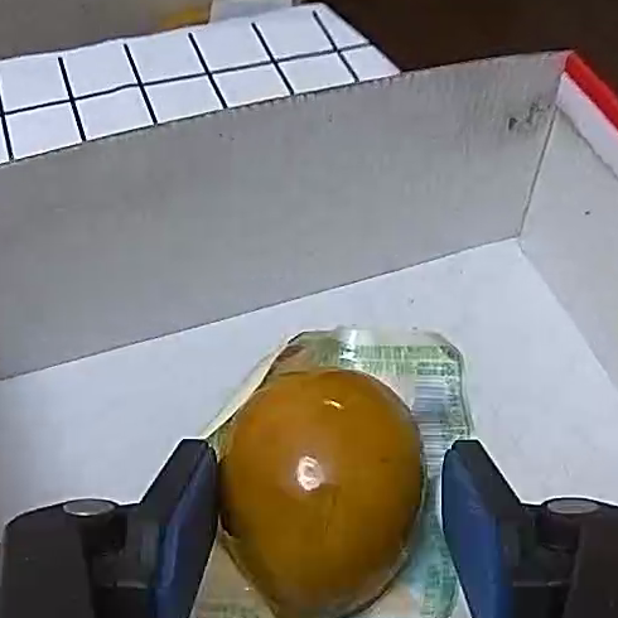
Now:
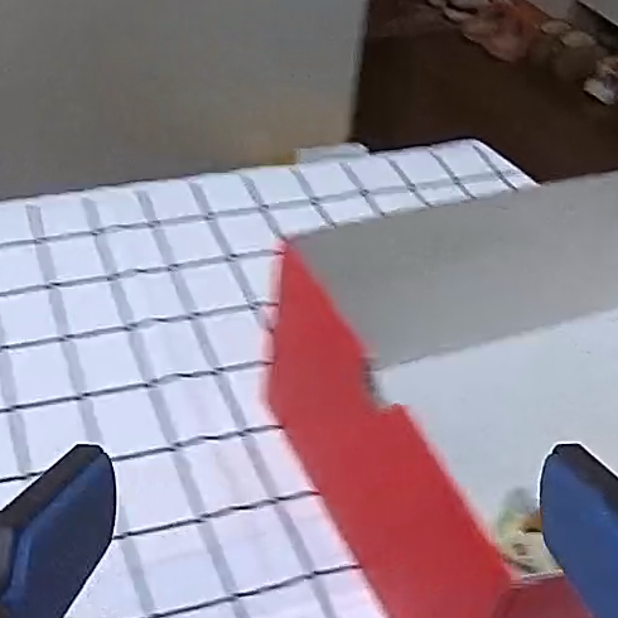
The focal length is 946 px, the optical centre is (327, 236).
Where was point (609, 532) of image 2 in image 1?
on the gripper
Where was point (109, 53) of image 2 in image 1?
out of view
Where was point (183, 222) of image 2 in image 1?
out of view
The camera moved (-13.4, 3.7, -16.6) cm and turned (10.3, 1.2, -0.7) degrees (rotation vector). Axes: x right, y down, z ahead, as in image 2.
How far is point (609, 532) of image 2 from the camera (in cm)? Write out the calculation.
Match in image 1: it moves with the camera, so can't triangulate
Estimated depth ≈ 11.4 cm
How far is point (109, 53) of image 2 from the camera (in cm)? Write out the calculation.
Match in image 1: out of view, so can't triangulate
Estimated depth ≈ 127.5 cm
